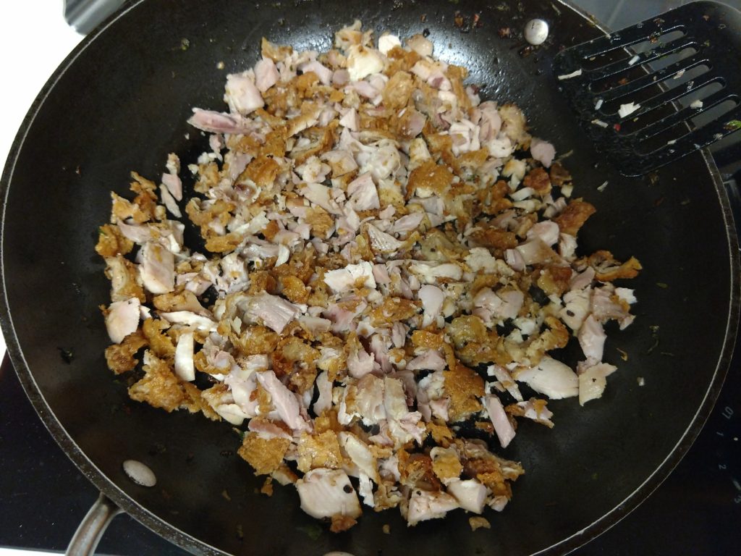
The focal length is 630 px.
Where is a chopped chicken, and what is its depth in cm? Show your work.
Position in the image: (362, 280)
Opposite edges: (114, 195), (614, 369)
Span in pixels = √((614 - 114)² + (369 - 195)²) = 529 px
Real span ≈ 20.5 cm
Distance from the camera = focal length × real span / span in pixels = 630 × 20.5 / 529 = 24.4 cm
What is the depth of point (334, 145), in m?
0.27
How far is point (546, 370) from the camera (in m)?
0.24
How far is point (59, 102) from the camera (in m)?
0.22
